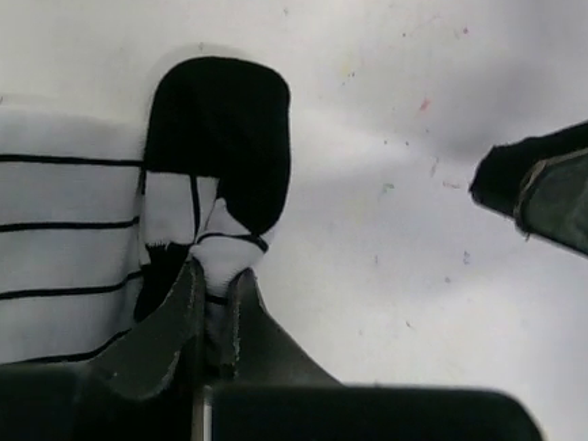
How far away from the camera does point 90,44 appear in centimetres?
13.6

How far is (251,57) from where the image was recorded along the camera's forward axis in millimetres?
168

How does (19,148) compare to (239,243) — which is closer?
(19,148)

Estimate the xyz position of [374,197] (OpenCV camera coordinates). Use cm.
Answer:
(3.1, -0.9, 21.4)

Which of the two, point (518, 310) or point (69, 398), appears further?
point (518, 310)

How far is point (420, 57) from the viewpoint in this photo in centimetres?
21.9

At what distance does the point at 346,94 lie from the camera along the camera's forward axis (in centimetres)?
19.7

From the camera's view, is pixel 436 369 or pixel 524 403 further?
pixel 524 403

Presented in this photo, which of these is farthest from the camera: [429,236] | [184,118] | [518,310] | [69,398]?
[518,310]

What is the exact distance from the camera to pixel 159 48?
0.148 m

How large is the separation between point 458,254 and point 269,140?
0.427 ft

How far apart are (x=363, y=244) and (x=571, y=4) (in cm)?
18.6

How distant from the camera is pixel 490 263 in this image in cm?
27.4

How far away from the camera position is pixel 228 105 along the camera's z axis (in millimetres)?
157

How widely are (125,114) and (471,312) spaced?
19.8 centimetres

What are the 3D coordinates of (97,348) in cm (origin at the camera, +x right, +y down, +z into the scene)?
(-5.6, 3.6, 14.8)

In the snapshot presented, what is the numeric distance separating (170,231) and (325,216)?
66 millimetres

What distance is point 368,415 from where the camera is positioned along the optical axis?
0.033m

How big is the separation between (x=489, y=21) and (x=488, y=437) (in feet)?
0.814

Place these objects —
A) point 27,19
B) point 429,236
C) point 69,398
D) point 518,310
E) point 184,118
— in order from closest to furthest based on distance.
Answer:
point 69,398 < point 27,19 < point 184,118 < point 429,236 < point 518,310

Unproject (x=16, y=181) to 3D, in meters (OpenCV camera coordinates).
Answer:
(-0.069, -0.010, 0.127)

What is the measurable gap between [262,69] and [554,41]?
7.42 inches

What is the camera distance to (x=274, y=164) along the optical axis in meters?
0.165
